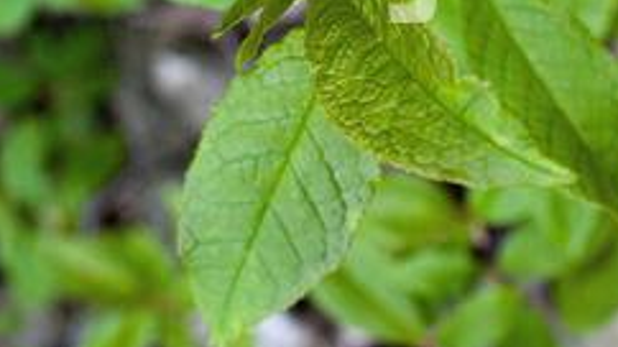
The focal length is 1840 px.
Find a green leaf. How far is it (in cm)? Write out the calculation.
Pixel: (269, 195)
Opposite edges: (231, 338), (300, 36)
Apparent size = sqrt((300 - 231)**2 + (338 - 36)**2) = 310 px
Real size ~ 6.4 cm
Depth = focal length * real size / apparent size = 1840 * 6.4 / 310 = 38.0 cm
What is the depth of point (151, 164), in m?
0.939
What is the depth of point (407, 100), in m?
0.366
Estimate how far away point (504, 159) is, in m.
0.362
